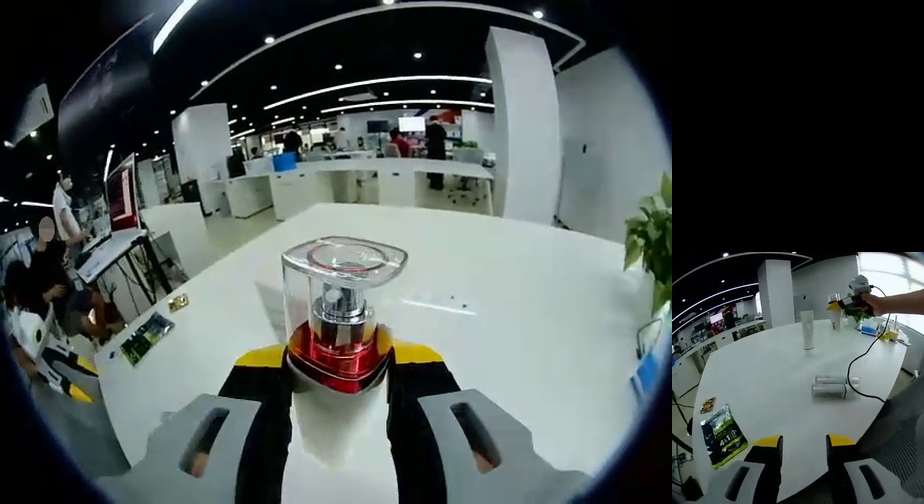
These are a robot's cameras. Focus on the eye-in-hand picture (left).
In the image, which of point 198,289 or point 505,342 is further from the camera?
point 198,289

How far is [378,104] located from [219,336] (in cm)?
647.4

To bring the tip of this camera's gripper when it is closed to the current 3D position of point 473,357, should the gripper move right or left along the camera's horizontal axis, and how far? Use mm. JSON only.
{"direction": "right", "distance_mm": 205}

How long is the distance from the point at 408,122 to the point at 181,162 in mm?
5235

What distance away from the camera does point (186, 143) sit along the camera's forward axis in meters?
3.495

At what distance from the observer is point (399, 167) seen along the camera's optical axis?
228.1 centimetres

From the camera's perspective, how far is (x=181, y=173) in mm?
3952

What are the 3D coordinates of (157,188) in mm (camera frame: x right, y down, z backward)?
(-4554, -1491, -4088)

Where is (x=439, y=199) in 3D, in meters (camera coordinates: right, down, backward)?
(1.729, -0.809, -3.447)

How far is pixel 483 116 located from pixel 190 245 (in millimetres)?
6716

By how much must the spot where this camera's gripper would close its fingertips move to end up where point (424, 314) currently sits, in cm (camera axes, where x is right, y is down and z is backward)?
(15.4, 7.2, -25.8)

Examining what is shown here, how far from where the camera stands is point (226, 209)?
13.152ft

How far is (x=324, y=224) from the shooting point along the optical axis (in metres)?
0.869

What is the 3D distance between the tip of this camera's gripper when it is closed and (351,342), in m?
0.053

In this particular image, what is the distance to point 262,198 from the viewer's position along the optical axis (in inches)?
148.78

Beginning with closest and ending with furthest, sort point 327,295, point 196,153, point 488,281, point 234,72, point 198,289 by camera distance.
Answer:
point 327,295
point 488,281
point 198,289
point 234,72
point 196,153

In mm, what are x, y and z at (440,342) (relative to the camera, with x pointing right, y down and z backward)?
(171, 159, -318)

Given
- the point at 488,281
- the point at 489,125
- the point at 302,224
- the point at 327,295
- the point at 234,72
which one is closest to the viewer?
the point at 327,295

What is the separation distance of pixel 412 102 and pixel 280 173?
462.1 cm

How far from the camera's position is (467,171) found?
2.029 meters

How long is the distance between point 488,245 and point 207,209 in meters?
4.834

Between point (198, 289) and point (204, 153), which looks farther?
point (204, 153)

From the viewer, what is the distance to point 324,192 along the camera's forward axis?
2.874m

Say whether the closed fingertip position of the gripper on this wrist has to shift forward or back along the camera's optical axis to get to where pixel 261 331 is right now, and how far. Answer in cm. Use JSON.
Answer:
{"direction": "forward", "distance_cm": 26.2}

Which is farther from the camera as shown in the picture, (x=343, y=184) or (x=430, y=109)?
(x=430, y=109)

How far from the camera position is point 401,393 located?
0.213 ft

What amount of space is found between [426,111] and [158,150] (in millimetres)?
7131
